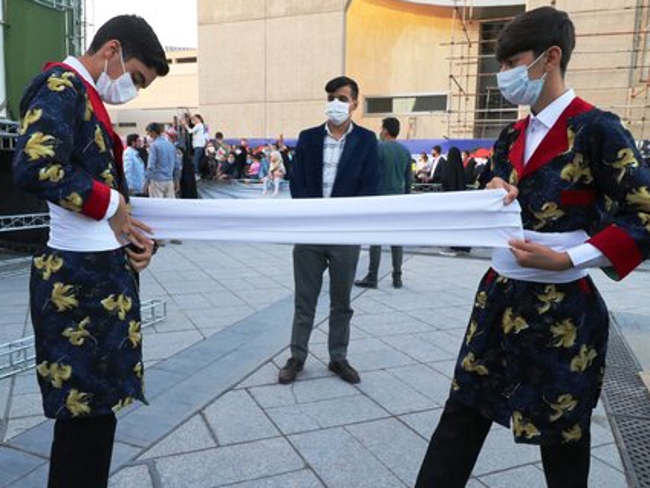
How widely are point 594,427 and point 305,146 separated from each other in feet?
7.79

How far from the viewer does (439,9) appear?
24.2 metres

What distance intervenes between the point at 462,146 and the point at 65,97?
1784 centimetres

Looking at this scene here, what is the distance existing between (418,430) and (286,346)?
158 cm

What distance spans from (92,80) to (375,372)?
278cm

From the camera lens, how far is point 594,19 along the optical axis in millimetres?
17788

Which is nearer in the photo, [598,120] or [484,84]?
[598,120]

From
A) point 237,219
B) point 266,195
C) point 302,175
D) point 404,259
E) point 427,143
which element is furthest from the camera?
point 427,143

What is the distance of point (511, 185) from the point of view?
196 cm

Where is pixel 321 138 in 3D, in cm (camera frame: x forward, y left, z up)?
(389, 2, 68)

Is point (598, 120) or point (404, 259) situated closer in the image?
point (598, 120)

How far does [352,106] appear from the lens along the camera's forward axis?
3906mm

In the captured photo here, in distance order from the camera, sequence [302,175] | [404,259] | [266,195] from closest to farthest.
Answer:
1. [302,175]
2. [404,259]
3. [266,195]

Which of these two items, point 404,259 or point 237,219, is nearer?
point 237,219

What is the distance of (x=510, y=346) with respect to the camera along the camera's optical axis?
1.96 meters

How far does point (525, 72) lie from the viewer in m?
1.91

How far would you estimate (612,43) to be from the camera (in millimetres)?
17622

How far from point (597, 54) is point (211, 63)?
15384mm

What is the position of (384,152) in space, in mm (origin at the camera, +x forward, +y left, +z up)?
(6816, -668, 1030)

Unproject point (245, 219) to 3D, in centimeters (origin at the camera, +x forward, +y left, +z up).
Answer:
(230, 31, 9)

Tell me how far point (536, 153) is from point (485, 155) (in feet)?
51.8

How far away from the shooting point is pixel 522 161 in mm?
1984

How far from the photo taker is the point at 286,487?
2555 millimetres
